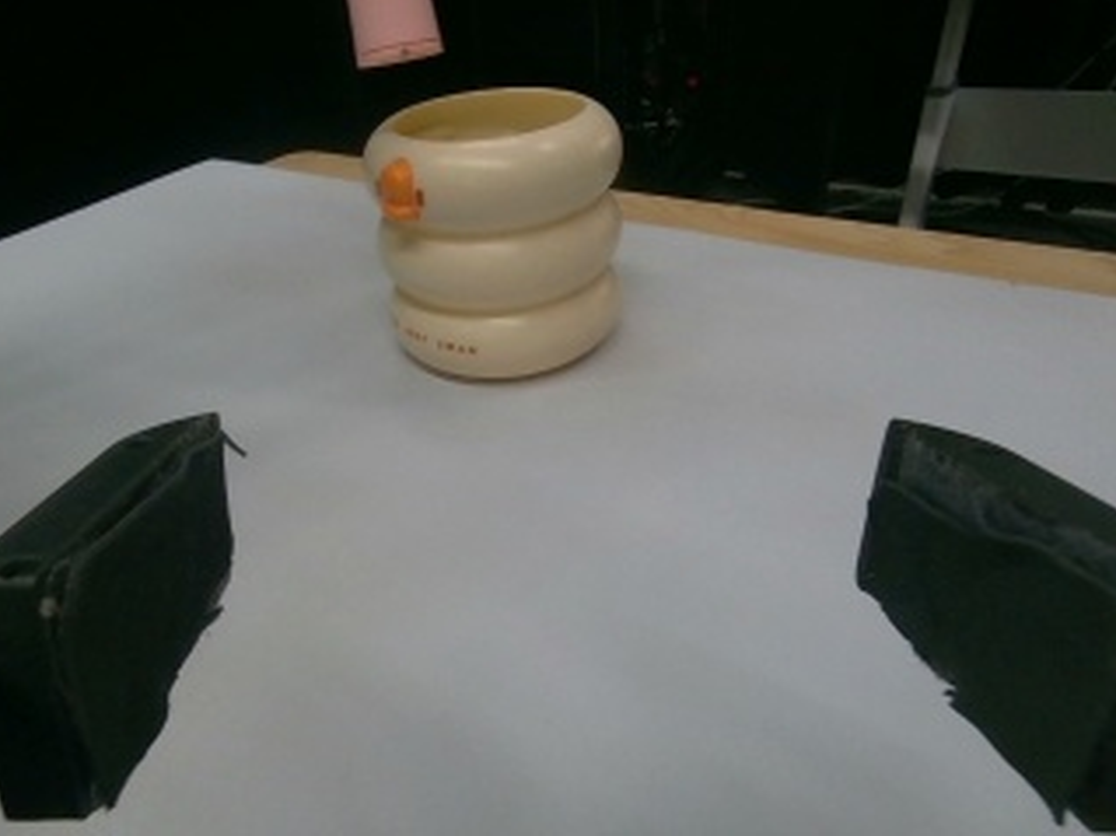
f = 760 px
Q: Set the gripper width for the cream ribbed round container at x=491, y=162: how wide is it?
A: Around 3.7 inches across.
